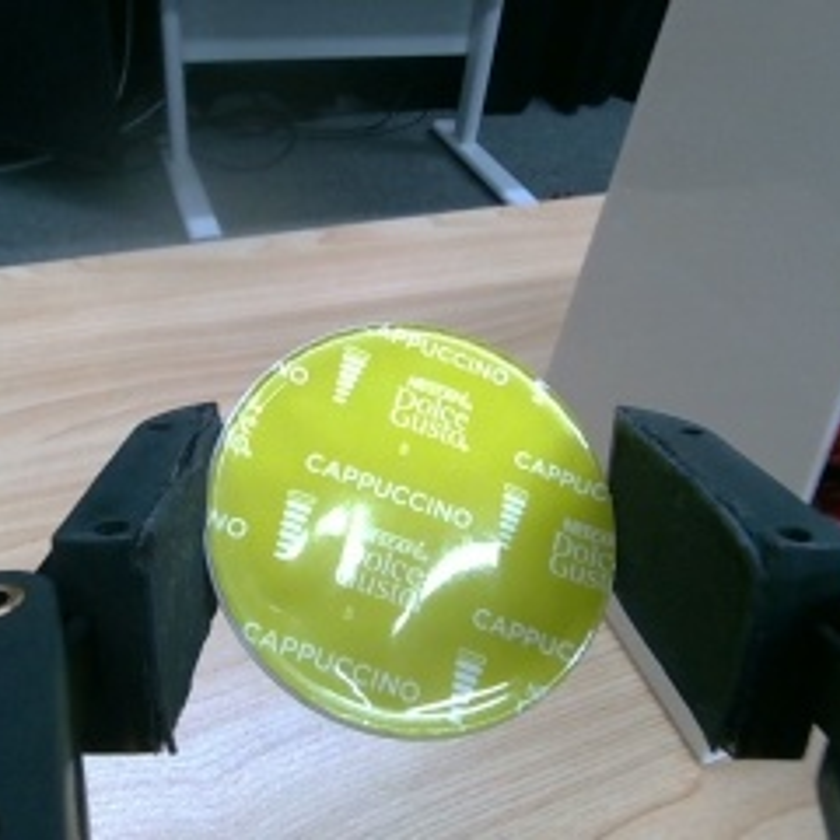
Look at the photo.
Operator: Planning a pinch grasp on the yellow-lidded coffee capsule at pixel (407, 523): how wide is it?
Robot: 4.6 centimetres.
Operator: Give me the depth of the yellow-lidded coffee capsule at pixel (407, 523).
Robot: 8.1 centimetres.
